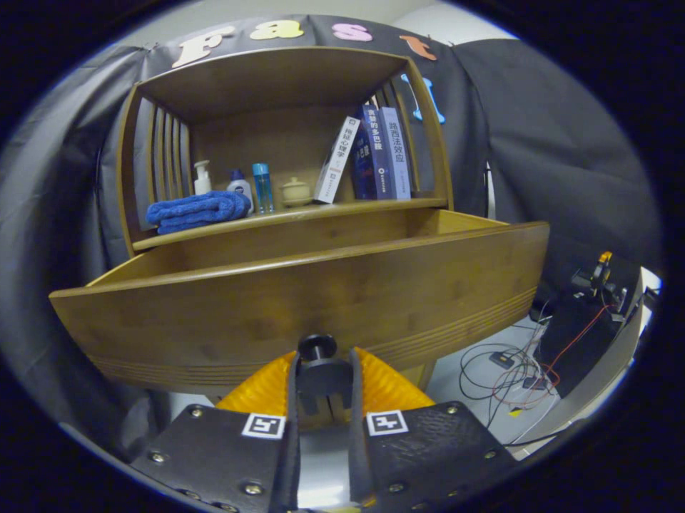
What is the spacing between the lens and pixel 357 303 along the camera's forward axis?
15.7 centimetres

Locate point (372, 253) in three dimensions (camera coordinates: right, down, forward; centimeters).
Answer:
(1.9, -0.2, 15.0)

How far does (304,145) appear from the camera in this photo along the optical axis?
24.20 inches

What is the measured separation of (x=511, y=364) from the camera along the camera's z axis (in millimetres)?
720

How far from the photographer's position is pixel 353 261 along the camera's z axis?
0.148 metres

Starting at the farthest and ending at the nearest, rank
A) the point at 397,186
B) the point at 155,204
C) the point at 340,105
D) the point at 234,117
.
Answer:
the point at 340,105 > the point at 234,117 > the point at 397,186 > the point at 155,204

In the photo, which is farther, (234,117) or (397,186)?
(234,117)

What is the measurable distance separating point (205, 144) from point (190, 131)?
83 mm

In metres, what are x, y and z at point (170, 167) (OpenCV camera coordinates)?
(-0.392, -0.245, 0.395)

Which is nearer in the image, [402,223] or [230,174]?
[402,223]

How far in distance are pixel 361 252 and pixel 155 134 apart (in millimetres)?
524

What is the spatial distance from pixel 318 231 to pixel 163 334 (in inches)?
13.36

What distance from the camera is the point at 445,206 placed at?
379 millimetres

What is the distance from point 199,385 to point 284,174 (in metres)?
0.627

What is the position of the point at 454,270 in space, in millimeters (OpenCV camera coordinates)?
(87, 12, 168)

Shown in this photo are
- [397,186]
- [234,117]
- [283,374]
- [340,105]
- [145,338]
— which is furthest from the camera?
[340,105]

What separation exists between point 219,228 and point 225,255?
0.124 meters

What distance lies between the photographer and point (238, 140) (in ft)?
1.828

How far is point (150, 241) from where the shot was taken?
0.901ft

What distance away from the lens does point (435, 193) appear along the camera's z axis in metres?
0.400

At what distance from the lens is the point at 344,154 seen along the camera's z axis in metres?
0.481

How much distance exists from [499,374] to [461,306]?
35.84 inches
